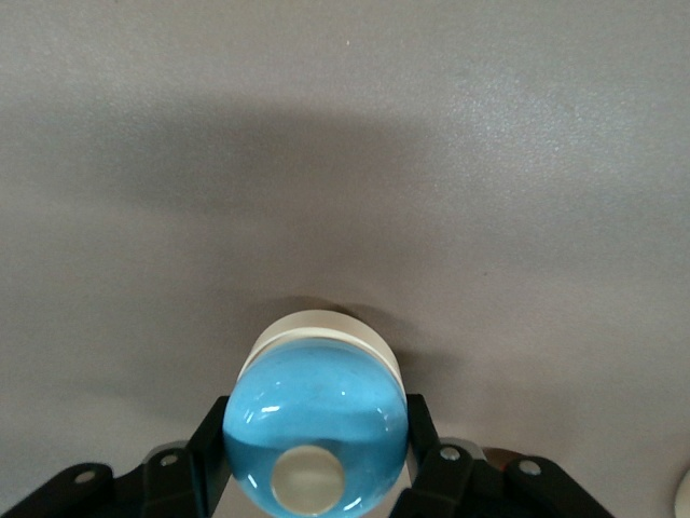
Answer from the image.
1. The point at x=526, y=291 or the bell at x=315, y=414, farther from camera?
point at x=526, y=291
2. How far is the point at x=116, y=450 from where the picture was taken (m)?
0.18
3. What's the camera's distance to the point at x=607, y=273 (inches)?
6
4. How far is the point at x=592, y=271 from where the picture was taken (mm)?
148
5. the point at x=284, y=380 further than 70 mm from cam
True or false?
true
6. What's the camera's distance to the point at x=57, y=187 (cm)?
15
